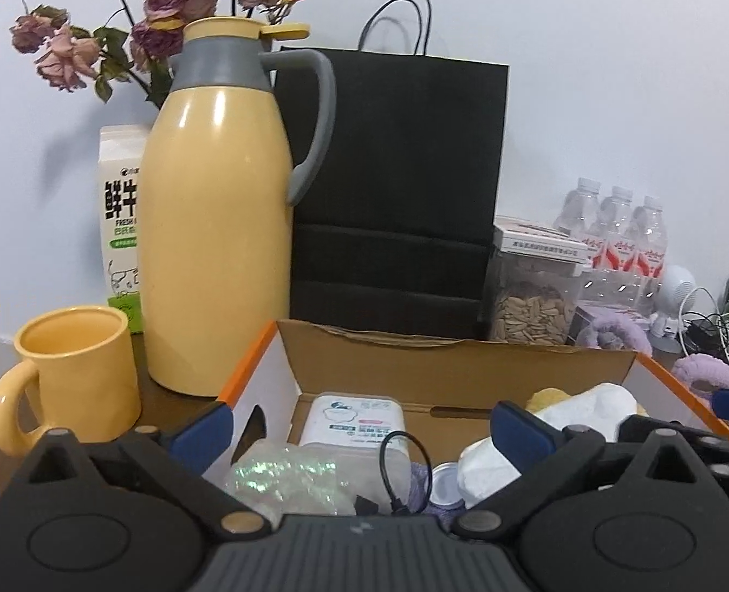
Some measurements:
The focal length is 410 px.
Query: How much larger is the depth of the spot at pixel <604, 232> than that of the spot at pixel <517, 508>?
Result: 0.428 m.
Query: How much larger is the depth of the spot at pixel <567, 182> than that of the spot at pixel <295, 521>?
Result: 0.449 m.
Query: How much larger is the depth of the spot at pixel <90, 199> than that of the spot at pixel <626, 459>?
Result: 0.446 m.
